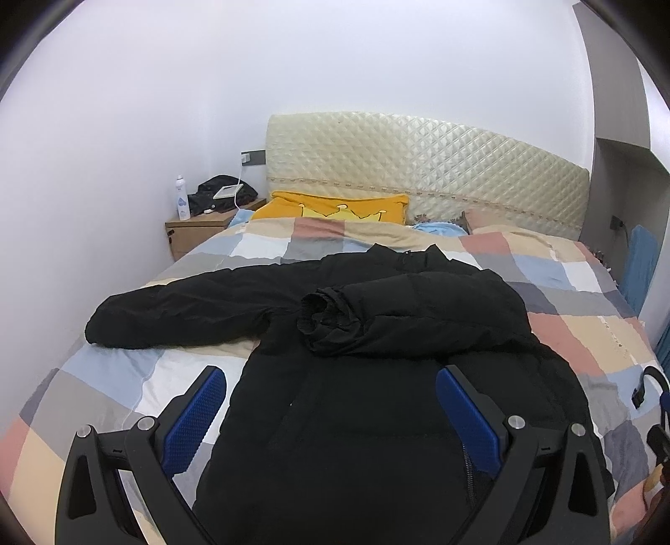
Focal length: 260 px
How far is the wooden nightstand at pixel x=196, y=231 from me, looking through this camera?
=> 1092 mm
How far is the spray bottle at pixel x=181, y=198 away from the wooden nightstand at pixel x=196, y=231?
=> 188 mm
depth of the spray bottle at pixel x=181, y=198
=> 1041 mm
What distance separates point x=184, y=378 from the quilted headboard at pixel x=418, y=167?
=> 1170 mm
Tell me the distance from the camera to the quilted headboard at pixel x=418, y=167.
=> 1029 mm
